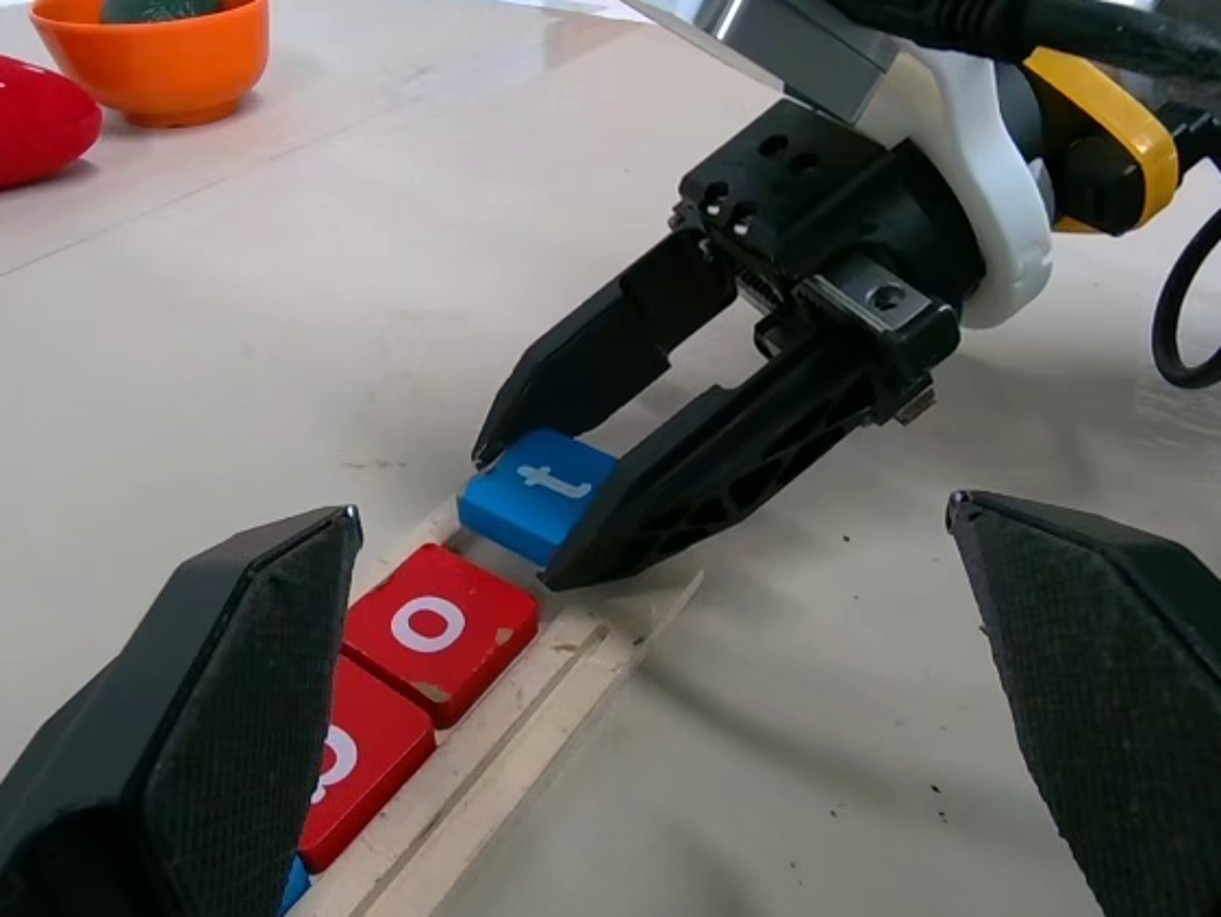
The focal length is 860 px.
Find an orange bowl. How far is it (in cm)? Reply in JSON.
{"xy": [183, 70], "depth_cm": 39.3}
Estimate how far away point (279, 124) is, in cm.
42.7
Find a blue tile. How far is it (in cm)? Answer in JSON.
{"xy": [535, 492], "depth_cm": 18.3}
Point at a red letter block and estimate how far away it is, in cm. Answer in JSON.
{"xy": [444, 624], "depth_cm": 16.7}
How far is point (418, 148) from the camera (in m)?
0.400
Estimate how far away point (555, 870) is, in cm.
13.9
